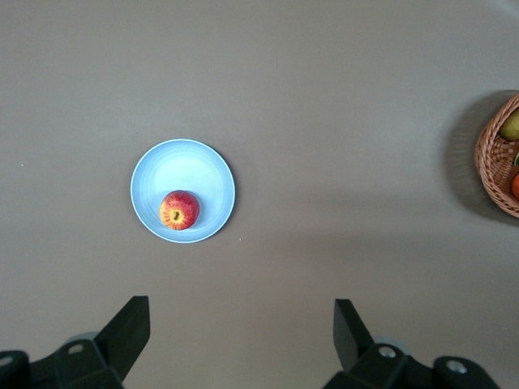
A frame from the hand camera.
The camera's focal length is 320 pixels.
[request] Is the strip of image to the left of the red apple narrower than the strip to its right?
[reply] Yes.
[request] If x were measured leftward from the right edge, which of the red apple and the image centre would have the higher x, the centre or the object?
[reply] The object.
